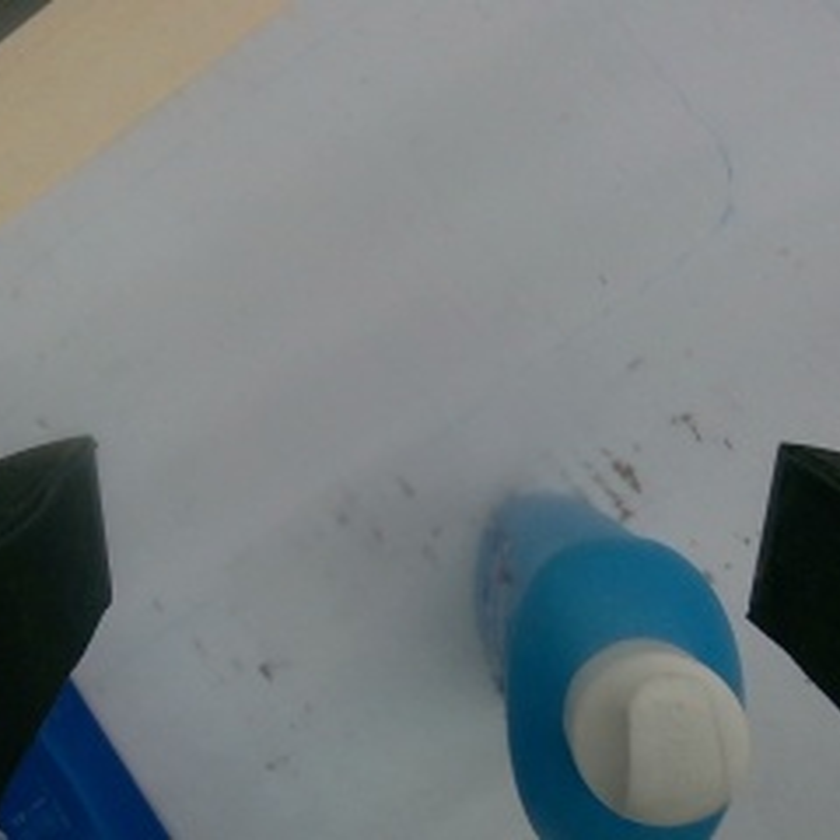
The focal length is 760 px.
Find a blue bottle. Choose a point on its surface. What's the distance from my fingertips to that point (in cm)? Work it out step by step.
Where the fingertips would meet: at (419, 464), depth: about 11.2 cm
Blue bottle: at (610, 645), depth: about 15.2 cm
Ahead = object depth - fingertip depth = 15.2 - 11.2 = 4.0 cm
Right of the fingertips: about 4.3 cm
Down from the fingertips: about 3.9 cm
Straight-line distance = sqrt(ahead^2 + right^2 + down^2) = sqrt(4.0^2 + 4.3^2 + 3.9^2) = 7.0 cm
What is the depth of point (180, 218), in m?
0.354
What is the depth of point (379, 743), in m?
0.331
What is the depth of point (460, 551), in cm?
33.2
